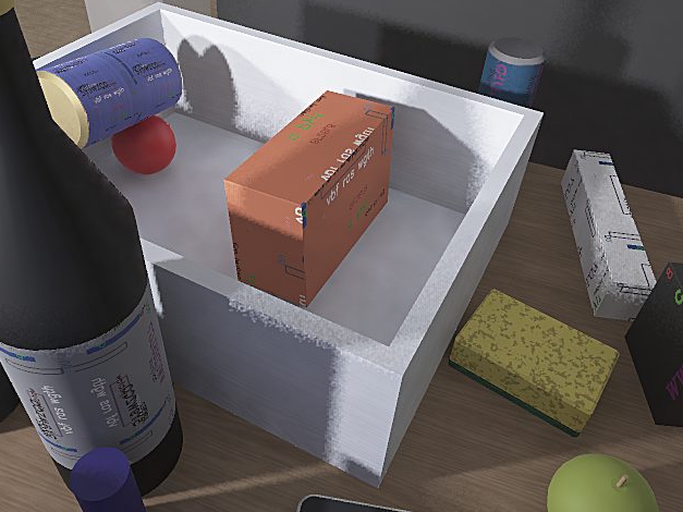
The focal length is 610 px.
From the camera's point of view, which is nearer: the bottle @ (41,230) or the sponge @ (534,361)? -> the bottle
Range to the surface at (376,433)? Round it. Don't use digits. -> thirty-five centimetres
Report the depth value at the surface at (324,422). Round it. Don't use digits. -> thirty-seven centimetres
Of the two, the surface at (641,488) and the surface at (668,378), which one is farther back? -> the surface at (668,378)
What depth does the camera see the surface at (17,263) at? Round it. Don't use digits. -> twenty-three centimetres
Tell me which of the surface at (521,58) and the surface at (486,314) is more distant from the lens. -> the surface at (521,58)
